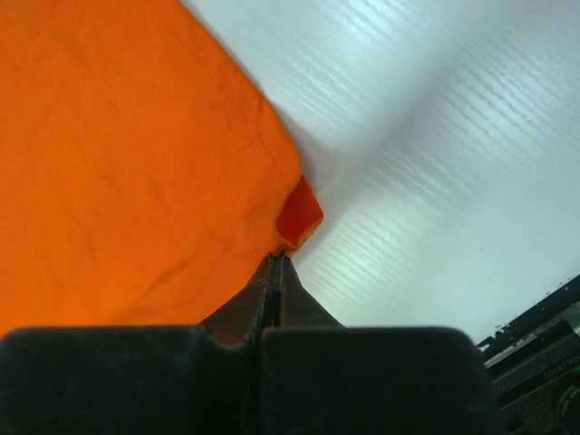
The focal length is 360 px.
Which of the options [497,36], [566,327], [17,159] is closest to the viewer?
[497,36]

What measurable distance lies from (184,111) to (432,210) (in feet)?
0.482

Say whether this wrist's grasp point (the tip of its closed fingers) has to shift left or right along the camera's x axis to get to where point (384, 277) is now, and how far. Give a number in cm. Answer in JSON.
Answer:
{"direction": "right", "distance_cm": 6.1}

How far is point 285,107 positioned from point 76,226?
17.4 centimetres

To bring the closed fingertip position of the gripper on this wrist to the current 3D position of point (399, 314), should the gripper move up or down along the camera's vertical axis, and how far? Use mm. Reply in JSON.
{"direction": "down", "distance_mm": 38}

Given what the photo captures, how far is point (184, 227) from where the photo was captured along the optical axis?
0.756 feet

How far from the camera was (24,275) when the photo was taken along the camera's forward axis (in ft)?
0.923

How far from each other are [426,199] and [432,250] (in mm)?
30

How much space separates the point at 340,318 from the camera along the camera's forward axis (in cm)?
22.9

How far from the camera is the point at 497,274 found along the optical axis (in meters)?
0.194

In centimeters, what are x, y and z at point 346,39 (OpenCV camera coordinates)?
(2.6, -8.6, 17.0)

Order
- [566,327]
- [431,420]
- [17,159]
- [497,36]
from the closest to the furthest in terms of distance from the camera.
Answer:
[431,420] → [497,36] → [566,327] → [17,159]

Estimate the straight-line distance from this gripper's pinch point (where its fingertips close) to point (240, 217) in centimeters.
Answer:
7.6

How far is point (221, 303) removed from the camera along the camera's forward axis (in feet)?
0.812

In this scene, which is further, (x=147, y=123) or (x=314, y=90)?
(x=147, y=123)

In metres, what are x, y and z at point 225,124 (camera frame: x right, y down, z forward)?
(-0.037, -0.053, 0.197)

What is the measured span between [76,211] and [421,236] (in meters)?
0.227

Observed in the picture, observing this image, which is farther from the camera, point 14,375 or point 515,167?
point 515,167

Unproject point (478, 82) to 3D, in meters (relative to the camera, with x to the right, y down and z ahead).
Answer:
(0.086, -0.063, 0.163)

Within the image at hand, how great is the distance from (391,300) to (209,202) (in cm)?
12.6

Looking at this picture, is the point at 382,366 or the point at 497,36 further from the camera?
the point at 497,36

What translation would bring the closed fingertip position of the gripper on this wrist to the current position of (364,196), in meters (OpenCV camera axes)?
(0.046, -0.032, 0.047)

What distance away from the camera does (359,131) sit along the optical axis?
0.184 meters

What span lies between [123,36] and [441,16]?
0.161 meters

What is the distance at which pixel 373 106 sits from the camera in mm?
178

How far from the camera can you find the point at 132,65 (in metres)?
0.195

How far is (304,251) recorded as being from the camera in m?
0.218
